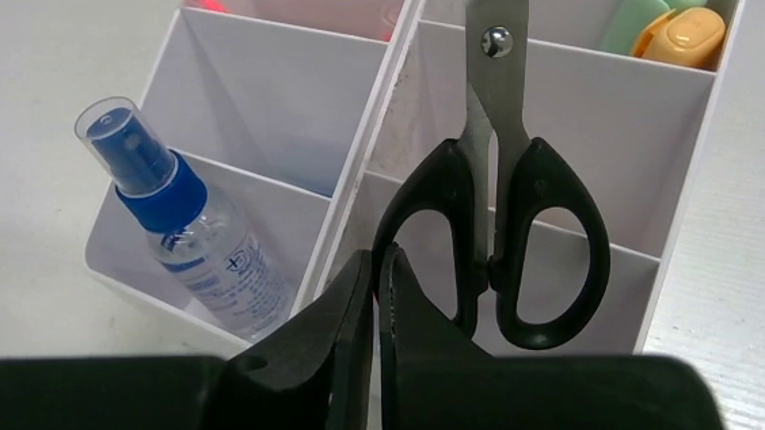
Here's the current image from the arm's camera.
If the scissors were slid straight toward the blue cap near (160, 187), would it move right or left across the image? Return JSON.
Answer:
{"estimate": "left"}
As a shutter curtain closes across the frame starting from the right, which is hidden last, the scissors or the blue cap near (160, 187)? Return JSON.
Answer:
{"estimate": "the blue cap"}
